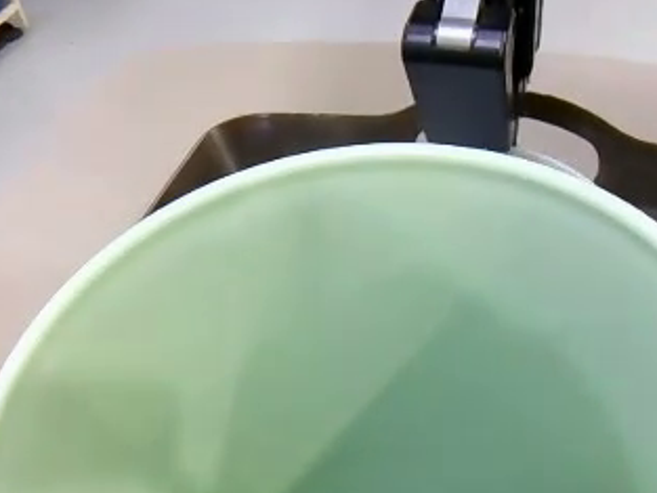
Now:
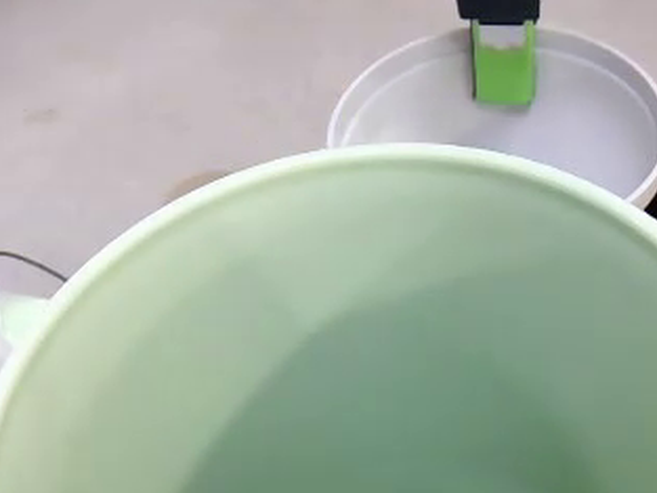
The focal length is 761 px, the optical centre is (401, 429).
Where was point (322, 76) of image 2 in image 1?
hidden
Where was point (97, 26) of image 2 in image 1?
[193, 29]
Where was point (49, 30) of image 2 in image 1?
[145, 37]
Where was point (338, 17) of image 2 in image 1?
hidden
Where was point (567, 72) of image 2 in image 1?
out of view
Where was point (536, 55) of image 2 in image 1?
out of view
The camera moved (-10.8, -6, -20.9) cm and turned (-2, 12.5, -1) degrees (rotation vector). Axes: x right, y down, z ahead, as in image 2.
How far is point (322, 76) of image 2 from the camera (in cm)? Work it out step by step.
In image 1: hidden, so can't triangulate
Estimated depth ≈ 218.9 cm
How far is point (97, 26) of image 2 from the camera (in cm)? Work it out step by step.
In image 1: (193, 29)
Lens distortion: too large to triangulate
Estimated depth ≈ 230.4 cm
